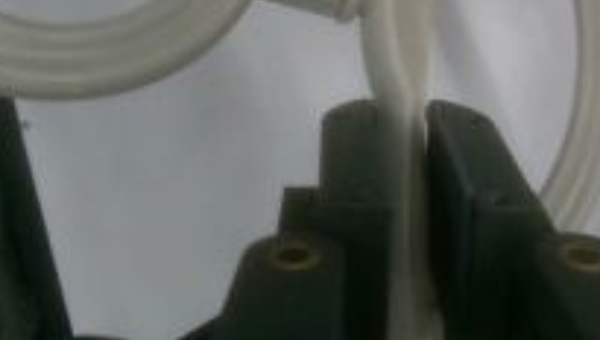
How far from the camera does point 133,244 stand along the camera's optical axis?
204mm

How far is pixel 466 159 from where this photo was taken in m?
0.08

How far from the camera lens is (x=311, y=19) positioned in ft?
0.65

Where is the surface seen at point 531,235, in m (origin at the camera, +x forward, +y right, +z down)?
(0.070, 0.026, 0.007)

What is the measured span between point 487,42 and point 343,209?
134 mm

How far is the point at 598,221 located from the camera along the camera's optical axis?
178 mm

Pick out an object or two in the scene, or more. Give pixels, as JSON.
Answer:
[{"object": "grey hanger", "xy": [402, 33]}]

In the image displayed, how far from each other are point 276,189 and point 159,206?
38 mm

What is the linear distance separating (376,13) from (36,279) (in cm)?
23.1

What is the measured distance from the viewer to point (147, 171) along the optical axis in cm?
20.5

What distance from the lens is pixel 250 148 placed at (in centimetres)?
20.0

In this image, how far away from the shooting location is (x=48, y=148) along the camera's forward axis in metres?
0.21

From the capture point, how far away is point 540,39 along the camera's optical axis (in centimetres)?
18.4

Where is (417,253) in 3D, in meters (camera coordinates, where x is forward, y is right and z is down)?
(0.093, 0.017, 0.012)

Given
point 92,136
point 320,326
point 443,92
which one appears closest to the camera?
point 320,326

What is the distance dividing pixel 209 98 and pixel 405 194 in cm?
12.2

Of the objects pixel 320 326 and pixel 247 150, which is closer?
pixel 320 326

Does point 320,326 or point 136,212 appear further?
point 136,212
